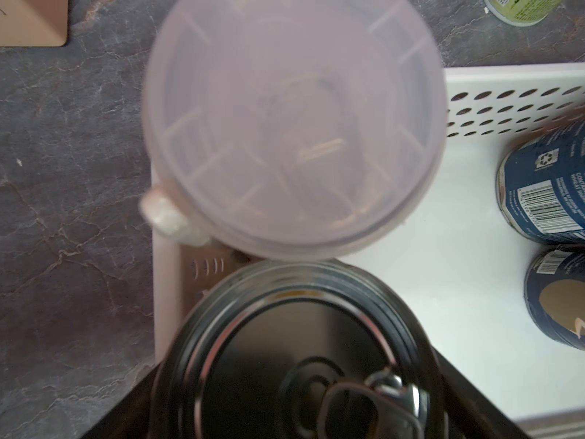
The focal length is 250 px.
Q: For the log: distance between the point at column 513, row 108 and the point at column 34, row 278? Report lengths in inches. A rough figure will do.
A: The distance is about 13 in.
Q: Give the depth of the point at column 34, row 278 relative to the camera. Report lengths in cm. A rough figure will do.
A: About 18 cm from the camera.
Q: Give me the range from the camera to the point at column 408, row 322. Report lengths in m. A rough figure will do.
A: 0.08 m.
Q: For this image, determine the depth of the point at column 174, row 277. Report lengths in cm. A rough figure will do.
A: Estimated at 11 cm.
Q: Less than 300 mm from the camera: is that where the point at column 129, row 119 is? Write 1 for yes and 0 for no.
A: 1
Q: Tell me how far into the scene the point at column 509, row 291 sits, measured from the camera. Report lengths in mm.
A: The camera is 194 mm from the point at column 509, row 291.
